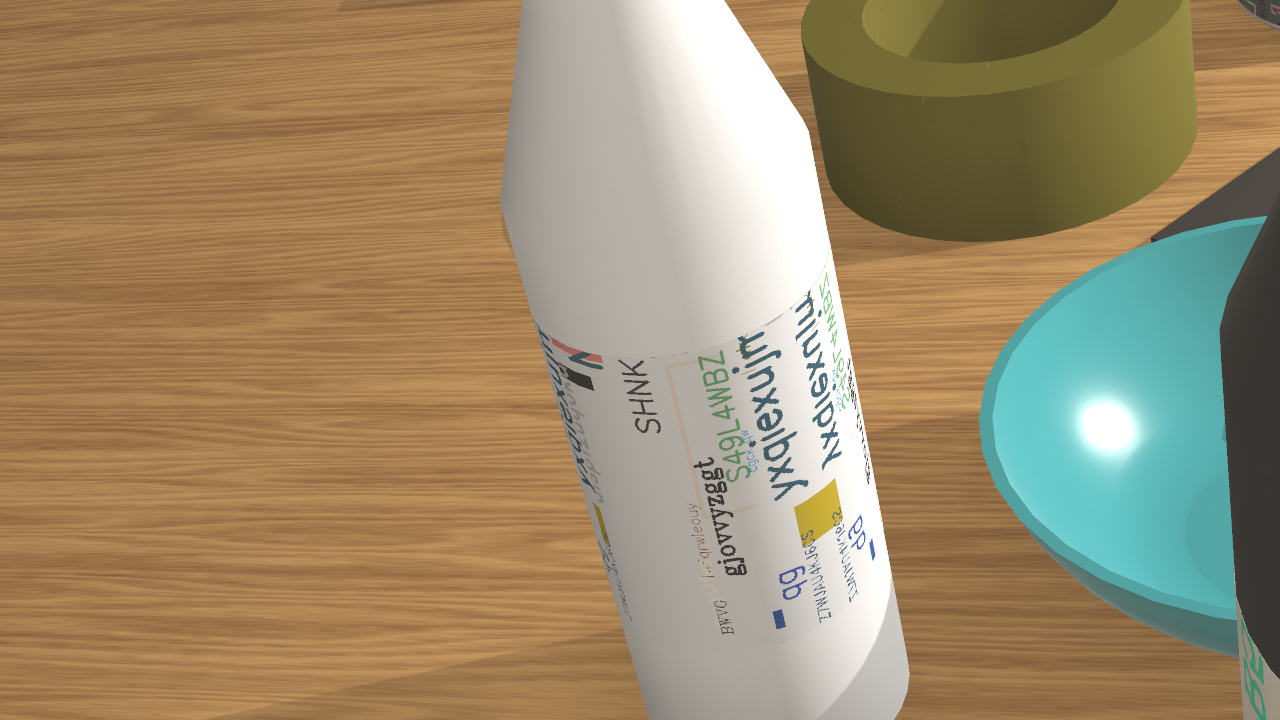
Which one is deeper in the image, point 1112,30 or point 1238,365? point 1112,30
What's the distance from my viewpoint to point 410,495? 22 inches
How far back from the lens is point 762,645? 17 inches
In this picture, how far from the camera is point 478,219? 27 inches
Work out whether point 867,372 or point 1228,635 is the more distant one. point 867,372
